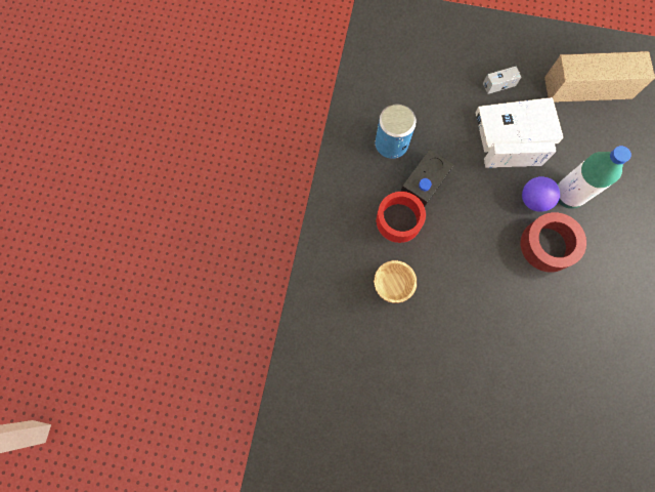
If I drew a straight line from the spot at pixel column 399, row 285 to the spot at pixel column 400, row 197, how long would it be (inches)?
7.2 inches.
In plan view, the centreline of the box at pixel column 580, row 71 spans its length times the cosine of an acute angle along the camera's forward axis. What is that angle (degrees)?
89 degrees.
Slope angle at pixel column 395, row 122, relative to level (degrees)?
0 degrees.
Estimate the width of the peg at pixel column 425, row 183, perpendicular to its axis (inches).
1.0 inches.
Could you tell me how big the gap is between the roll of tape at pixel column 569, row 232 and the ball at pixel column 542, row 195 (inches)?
0.4 inches.
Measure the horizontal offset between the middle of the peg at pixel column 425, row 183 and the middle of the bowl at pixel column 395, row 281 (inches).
8.6 inches.
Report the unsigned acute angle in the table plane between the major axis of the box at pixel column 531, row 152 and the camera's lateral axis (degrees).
2 degrees.
